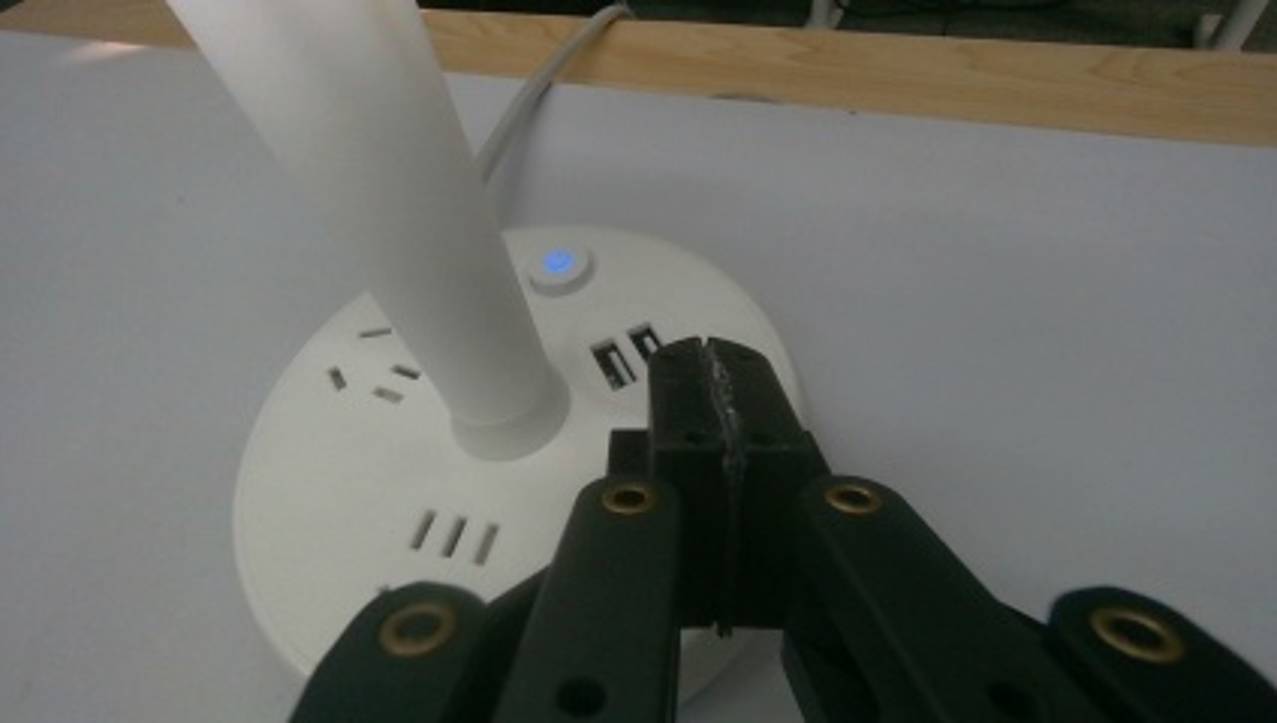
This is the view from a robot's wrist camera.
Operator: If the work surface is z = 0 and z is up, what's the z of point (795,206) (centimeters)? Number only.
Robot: 0.0
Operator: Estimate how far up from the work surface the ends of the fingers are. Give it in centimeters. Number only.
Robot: 4.5
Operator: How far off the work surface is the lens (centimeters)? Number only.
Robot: 13.8
